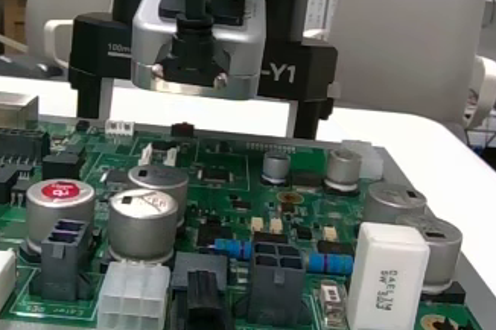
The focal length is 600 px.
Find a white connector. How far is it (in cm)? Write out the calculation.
Pixel: (134, 297)
Edge pixels: (99, 294), (167, 299)
Span in pixels = sqrt((167 - 99)^2 + (299 - 294)^2) = 68 px
Actual span: about 1.5 cm
Distance from the camera = focal length * actual span / span in pixels = 600 * 1.5 / 68 = 13.2 cm
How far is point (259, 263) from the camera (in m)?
0.141
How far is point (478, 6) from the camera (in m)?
1.776
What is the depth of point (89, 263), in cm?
15.6
